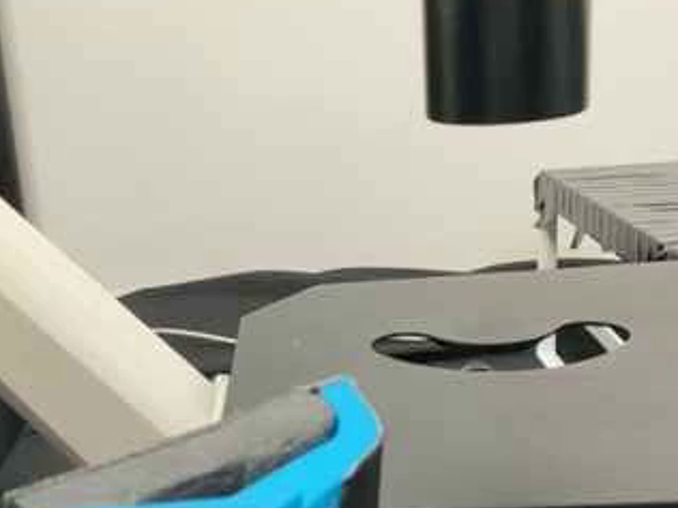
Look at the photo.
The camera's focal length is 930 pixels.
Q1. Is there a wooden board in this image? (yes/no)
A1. No

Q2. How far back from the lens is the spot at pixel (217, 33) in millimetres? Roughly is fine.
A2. Approx. 1048 mm

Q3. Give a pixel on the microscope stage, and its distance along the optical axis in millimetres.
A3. (582, 391), 271 mm

